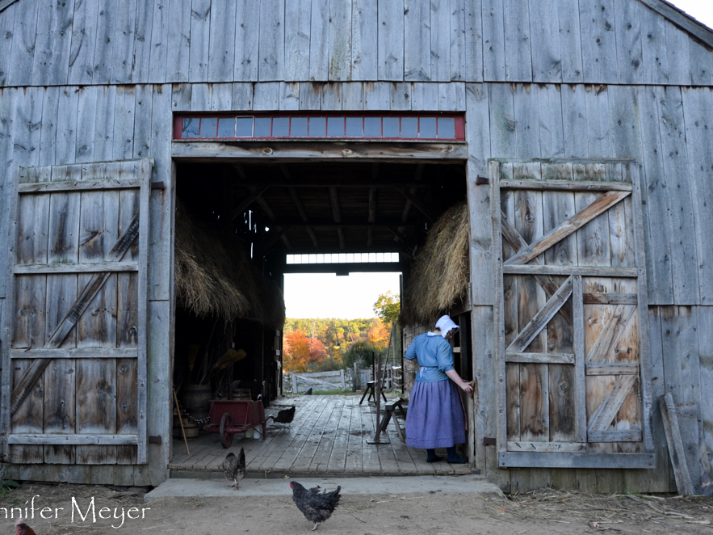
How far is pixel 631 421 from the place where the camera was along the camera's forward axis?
5.84 metres

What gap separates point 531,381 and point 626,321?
3.53 feet

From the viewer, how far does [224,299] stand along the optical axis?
7.77 m

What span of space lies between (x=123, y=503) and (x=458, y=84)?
5.09 metres

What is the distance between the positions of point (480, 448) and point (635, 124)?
356cm

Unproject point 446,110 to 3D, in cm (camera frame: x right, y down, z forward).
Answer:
(90, -157, 623)

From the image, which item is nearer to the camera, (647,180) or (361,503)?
(361,503)

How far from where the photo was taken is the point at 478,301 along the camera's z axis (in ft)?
19.7

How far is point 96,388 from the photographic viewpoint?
591cm

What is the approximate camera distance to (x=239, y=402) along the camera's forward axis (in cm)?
756

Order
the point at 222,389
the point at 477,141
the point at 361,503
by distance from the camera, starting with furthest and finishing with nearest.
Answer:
the point at 222,389 > the point at 477,141 > the point at 361,503

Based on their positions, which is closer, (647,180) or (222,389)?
(647,180)

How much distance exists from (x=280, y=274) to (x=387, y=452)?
27.8ft

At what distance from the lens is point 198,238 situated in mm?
7963

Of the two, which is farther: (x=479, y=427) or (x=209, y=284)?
(x=209, y=284)

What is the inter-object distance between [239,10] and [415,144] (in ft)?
7.55

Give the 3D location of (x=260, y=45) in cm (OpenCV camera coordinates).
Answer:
(-99, -228, 633)

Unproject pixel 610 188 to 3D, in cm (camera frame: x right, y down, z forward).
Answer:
(248, -77, 612)

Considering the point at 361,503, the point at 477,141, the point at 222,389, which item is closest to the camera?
the point at 361,503

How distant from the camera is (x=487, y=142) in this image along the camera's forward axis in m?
6.22

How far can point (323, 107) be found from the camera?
6239 millimetres

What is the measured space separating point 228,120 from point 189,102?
0.42 m

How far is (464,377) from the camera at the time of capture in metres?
7.71
